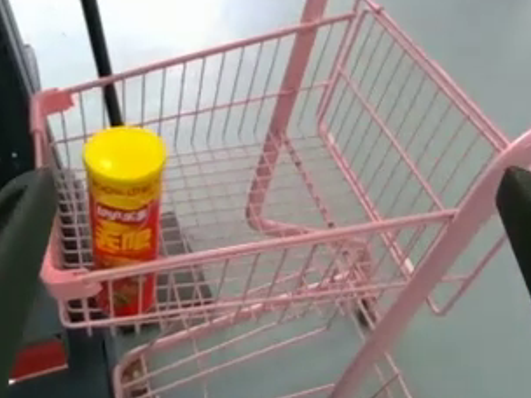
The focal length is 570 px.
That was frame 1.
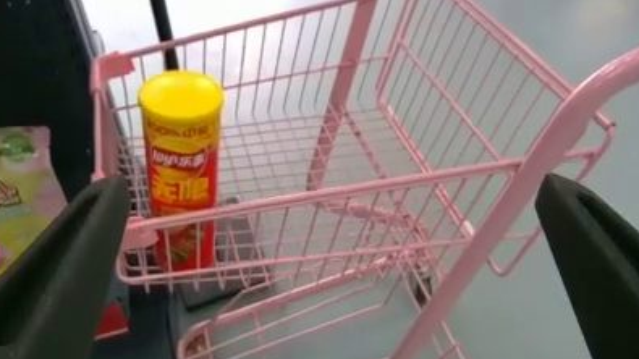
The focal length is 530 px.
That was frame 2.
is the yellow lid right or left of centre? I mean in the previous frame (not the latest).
Left
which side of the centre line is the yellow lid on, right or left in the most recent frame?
Left
